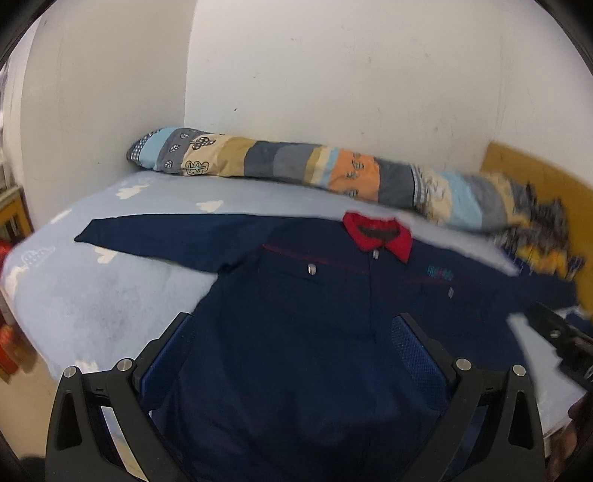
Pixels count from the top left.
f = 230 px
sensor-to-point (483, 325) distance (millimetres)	303
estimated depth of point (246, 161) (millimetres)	798
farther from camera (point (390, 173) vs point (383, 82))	point (383, 82)
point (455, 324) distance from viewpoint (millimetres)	311
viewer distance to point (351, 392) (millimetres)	222
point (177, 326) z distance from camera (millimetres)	90
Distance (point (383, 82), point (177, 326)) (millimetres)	1364
